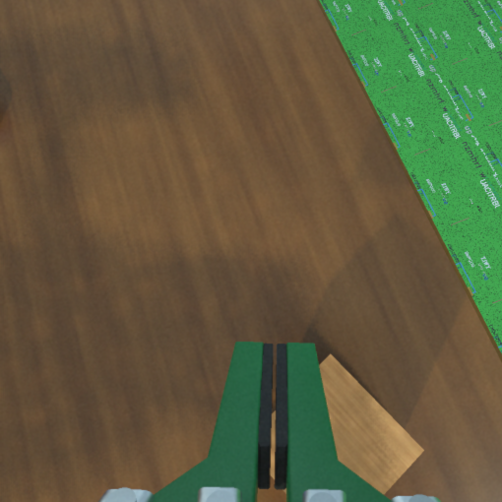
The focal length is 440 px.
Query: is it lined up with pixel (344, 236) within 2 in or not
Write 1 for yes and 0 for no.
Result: 1
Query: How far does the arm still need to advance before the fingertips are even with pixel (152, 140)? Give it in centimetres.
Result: 10
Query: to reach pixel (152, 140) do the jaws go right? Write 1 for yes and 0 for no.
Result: 0
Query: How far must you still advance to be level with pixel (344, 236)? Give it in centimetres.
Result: 6
